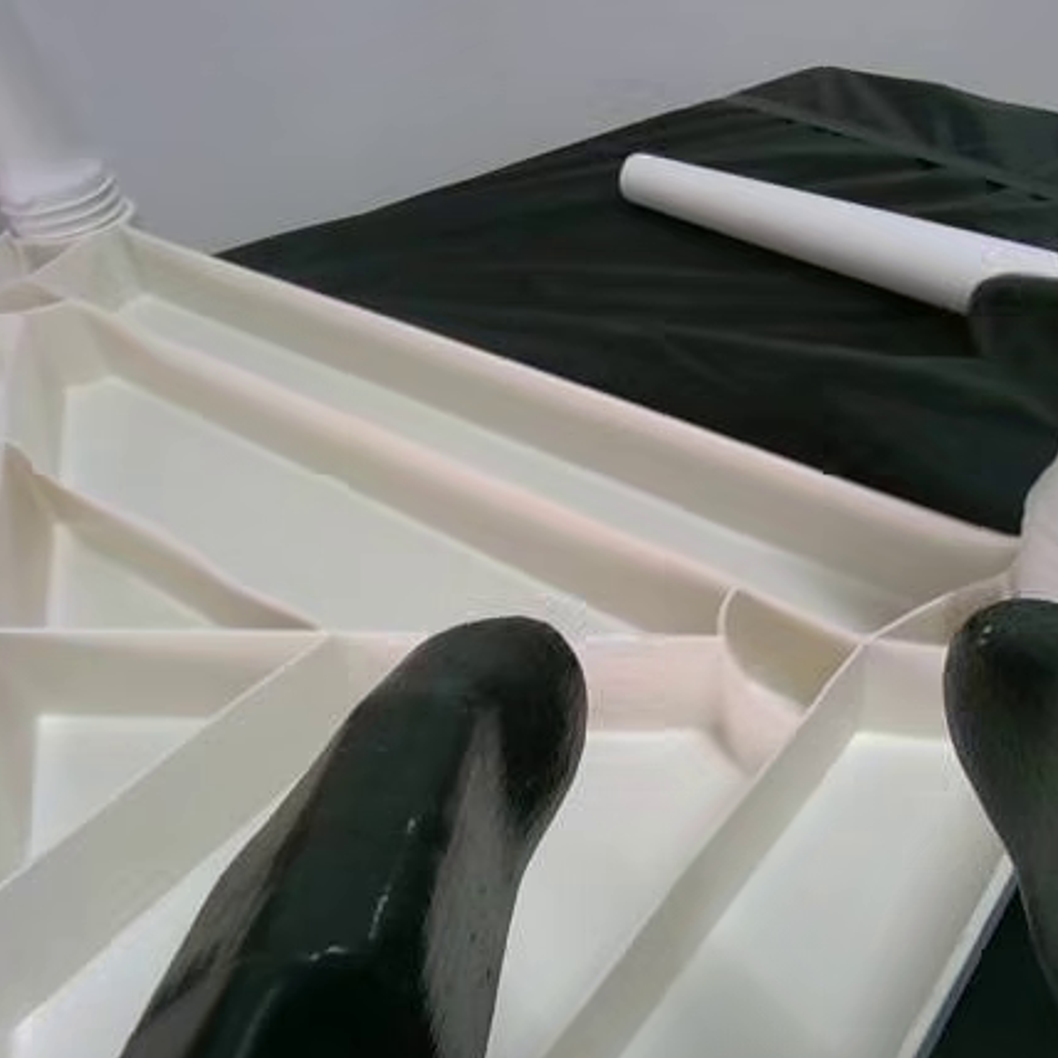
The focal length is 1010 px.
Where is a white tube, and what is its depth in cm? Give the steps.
Position in the image: (925, 260)
Opposite edges: (842, 273), (858, 206)
Size in the image = √((858 - 842)² + (273 - 206)²) = 69 px
Real size ≈ 2.8 cm
Depth = focal length · real size / size in the image = 1010 · 2.8 / 69 = 41.0 cm
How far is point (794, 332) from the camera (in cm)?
39.2
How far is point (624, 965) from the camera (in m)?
0.17
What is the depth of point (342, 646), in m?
0.22
